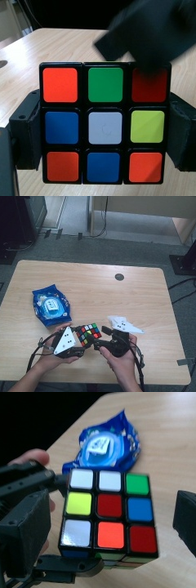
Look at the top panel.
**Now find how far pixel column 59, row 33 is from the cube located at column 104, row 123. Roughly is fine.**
511mm

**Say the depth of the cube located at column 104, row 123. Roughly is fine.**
82mm

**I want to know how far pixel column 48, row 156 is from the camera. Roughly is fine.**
82mm

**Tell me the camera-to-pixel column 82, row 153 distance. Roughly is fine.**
84mm

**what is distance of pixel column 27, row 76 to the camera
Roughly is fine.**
357mm

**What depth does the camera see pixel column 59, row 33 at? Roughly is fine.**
533mm

